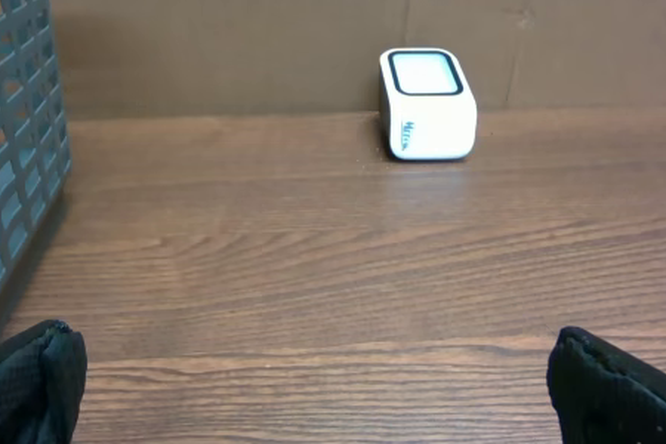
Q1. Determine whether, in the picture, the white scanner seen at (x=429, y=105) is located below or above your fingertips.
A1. Above

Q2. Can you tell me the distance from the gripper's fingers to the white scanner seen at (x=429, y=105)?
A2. Approximately 42.3 cm

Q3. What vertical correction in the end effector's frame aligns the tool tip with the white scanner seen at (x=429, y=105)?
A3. 7.5 cm down

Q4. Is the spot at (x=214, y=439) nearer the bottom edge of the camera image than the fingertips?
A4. Yes

